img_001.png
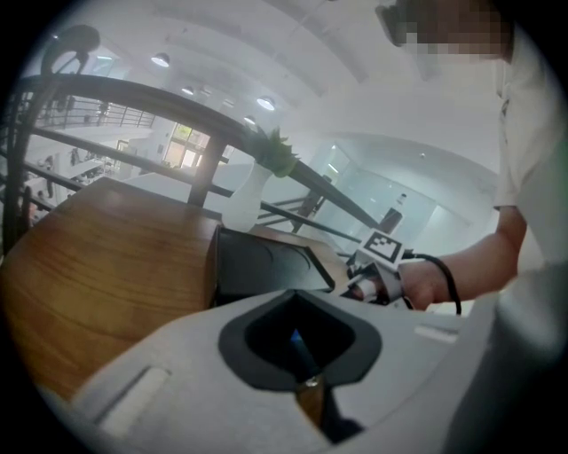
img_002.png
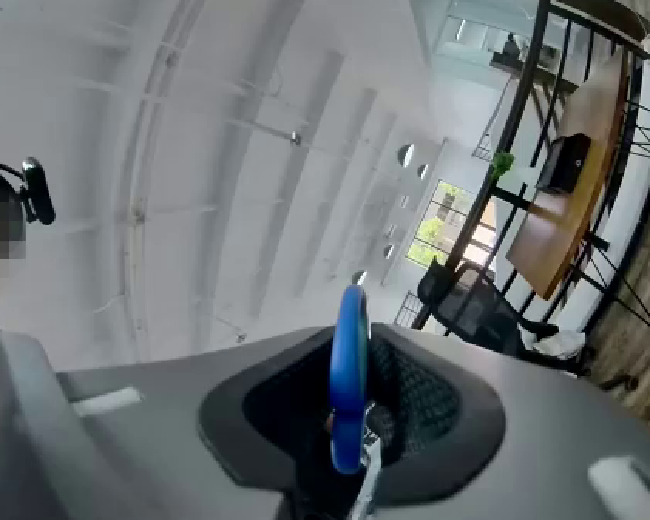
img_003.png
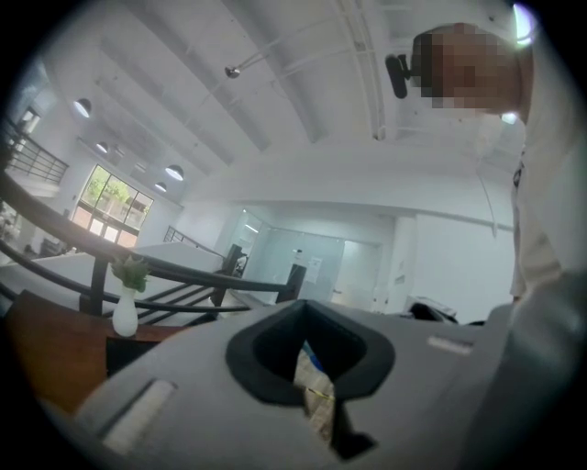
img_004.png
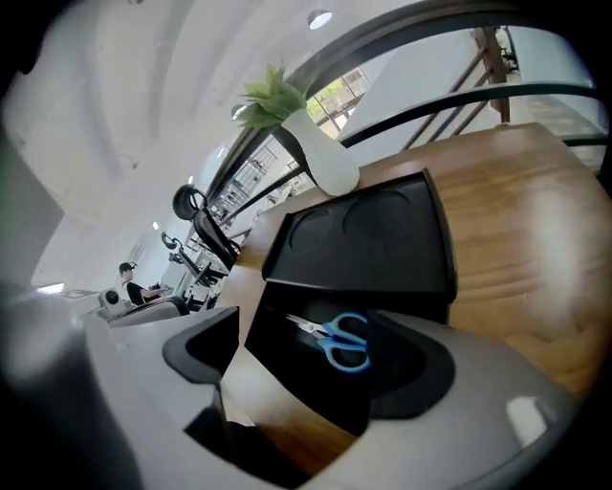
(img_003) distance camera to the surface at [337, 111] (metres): 1.923
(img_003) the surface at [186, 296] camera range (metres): 1.774
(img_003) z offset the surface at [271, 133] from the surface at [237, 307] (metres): 1.904
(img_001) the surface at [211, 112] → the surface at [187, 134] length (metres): 7.078
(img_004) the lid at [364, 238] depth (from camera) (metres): 0.158
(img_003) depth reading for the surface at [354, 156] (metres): 2.009
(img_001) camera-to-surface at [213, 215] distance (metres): 0.401
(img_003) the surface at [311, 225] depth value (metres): 4.296
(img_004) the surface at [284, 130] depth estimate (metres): 0.388
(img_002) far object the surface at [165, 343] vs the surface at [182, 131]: surface at [165, 343]
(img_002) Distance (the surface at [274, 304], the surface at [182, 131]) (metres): 4.573
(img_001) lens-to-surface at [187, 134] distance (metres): 4.425
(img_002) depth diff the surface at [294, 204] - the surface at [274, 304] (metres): -1.442
